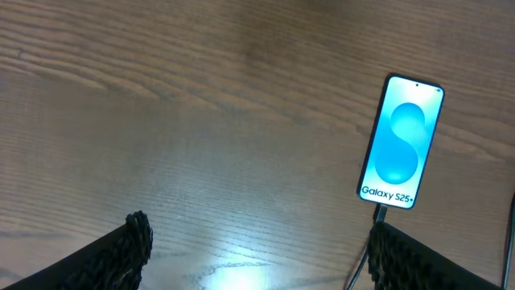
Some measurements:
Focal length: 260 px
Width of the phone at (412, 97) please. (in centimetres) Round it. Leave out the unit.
8
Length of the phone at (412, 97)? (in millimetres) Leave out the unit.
157
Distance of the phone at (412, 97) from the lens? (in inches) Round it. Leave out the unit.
12
